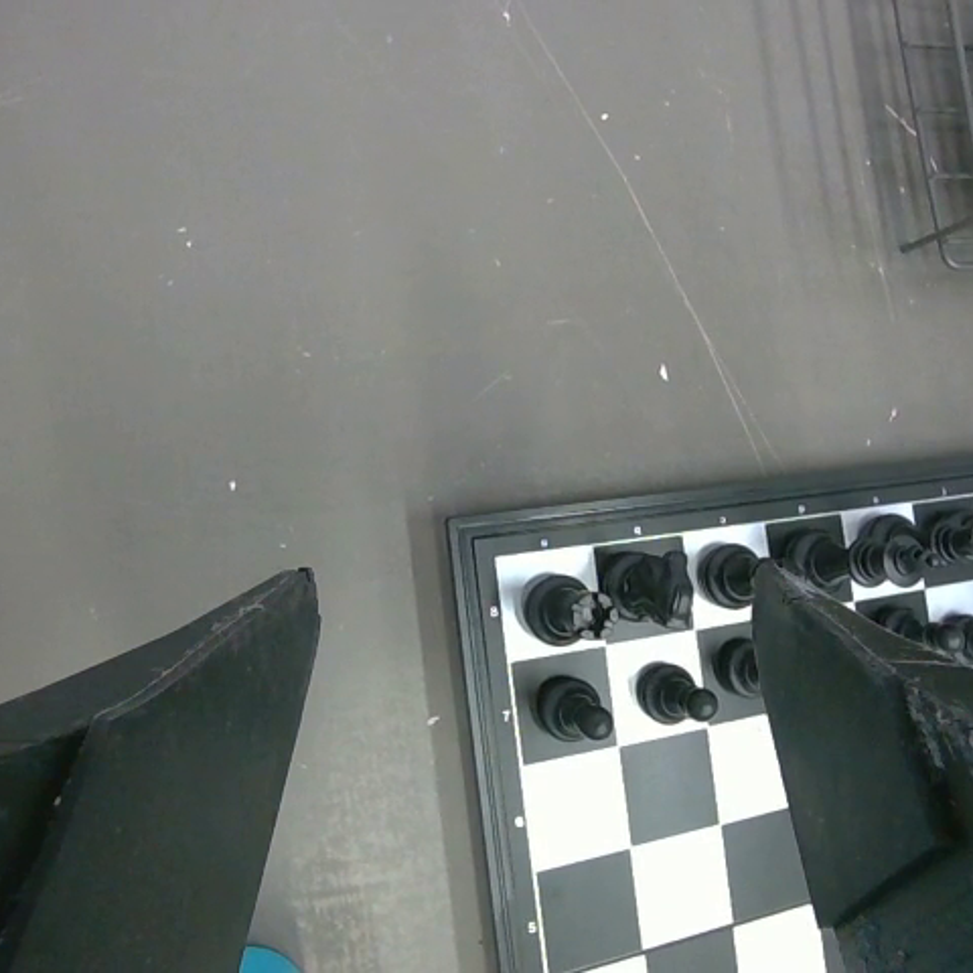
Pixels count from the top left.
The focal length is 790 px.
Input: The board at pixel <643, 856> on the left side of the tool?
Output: no
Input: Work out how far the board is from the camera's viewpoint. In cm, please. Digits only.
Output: 27.5
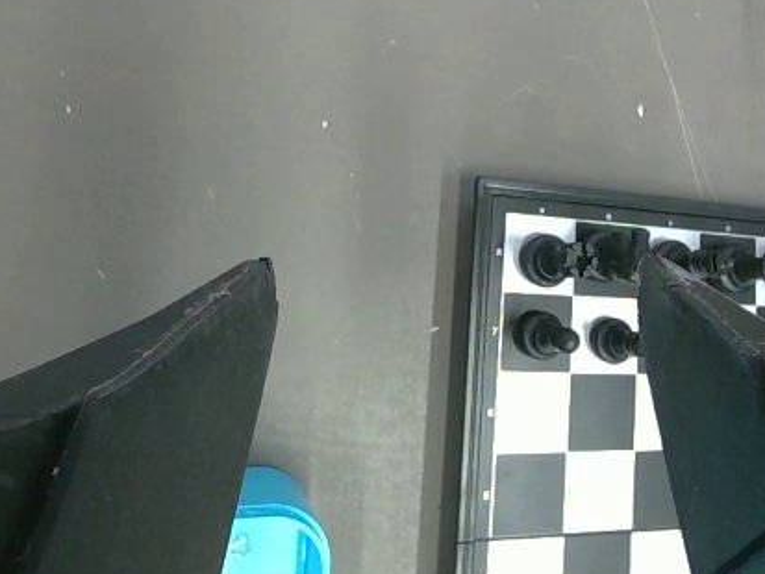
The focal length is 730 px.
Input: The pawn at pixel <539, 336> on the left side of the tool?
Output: no
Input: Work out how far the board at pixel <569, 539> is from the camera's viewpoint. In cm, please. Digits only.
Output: 32.3
